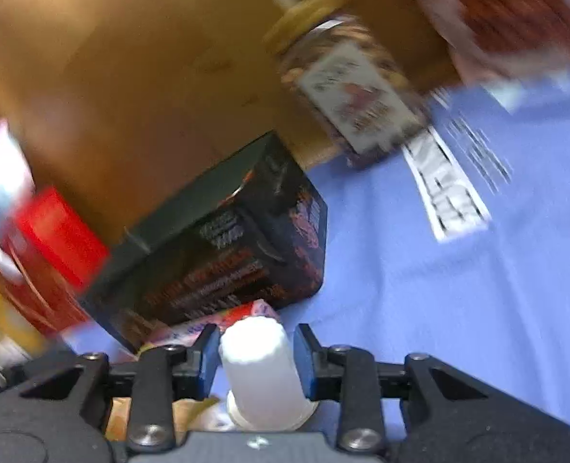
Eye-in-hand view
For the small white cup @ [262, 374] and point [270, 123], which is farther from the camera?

Point [270, 123].

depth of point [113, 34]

Approx. 36.1 centimetres.

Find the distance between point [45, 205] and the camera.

Approx. 43.7 centimetres.

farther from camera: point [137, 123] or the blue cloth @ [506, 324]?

Point [137, 123].

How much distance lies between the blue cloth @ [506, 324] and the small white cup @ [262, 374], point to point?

Approx. 9.9 centimetres.

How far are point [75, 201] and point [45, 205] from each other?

Approx. 7.5 centimetres.

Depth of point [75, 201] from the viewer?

Approx. 51.1 centimetres.

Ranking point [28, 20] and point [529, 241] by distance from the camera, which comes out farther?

Point [28, 20].

